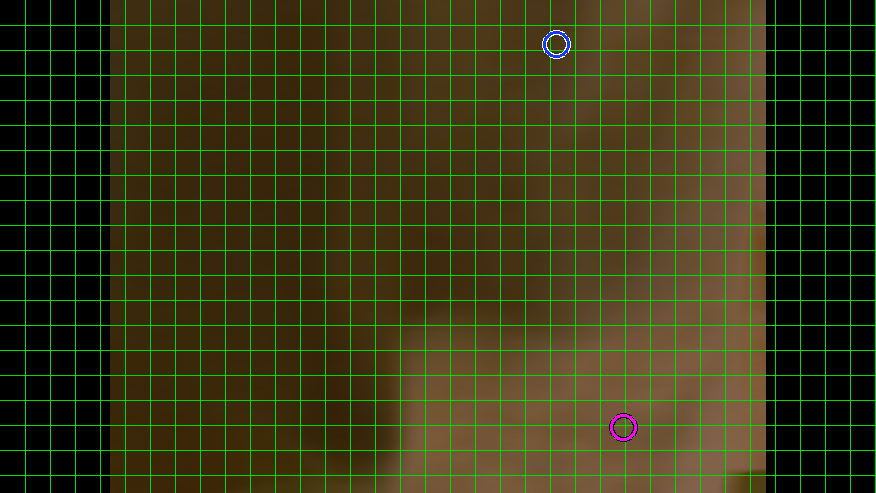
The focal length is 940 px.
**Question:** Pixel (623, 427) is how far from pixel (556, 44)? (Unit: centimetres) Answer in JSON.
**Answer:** {"result_cm": 5.7}

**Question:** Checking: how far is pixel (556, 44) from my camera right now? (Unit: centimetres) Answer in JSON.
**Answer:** {"result_cm": 11.8}

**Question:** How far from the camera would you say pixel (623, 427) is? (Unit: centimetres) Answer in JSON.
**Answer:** {"result_cm": 13.8}

